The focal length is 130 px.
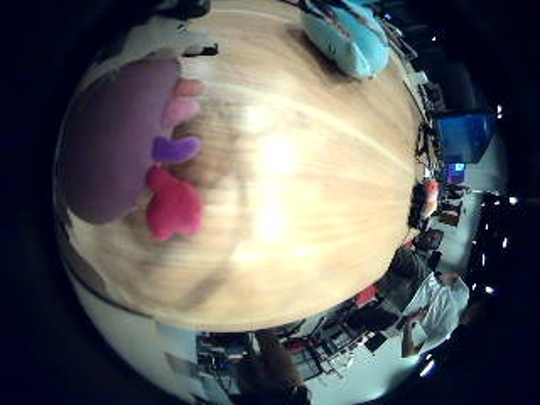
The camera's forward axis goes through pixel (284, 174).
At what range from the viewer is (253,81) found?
9.5cm

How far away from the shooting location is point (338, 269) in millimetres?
167

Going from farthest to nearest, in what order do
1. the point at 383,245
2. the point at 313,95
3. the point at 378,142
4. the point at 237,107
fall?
the point at 383,245
the point at 378,142
the point at 313,95
the point at 237,107

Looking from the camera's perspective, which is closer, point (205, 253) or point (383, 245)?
point (205, 253)

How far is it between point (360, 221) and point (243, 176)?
17.3 centimetres

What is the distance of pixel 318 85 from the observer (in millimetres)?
117

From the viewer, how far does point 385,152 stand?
0.176 meters

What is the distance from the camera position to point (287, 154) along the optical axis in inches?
4.54

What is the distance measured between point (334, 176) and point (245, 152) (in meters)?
0.100

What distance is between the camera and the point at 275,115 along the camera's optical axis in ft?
0.350

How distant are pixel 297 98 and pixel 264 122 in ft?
0.151

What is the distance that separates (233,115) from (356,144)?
149 mm

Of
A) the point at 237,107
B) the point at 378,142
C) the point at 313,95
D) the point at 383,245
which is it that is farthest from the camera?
the point at 383,245

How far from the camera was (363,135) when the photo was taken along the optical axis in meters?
0.150

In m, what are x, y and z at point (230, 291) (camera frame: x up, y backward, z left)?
(-0.119, -0.111, 0.059)

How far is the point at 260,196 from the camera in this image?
0.112 metres

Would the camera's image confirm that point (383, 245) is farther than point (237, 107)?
Yes

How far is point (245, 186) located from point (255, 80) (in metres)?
0.101

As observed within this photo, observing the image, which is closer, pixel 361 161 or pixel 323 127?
pixel 323 127

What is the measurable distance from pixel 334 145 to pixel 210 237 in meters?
0.158

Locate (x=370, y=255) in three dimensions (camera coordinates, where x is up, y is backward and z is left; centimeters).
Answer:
(-13.8, -20.1, -17.8)

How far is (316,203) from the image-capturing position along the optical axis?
5.25 inches

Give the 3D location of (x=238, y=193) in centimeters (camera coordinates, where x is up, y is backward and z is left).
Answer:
(-0.6, -10.5, 3.7)
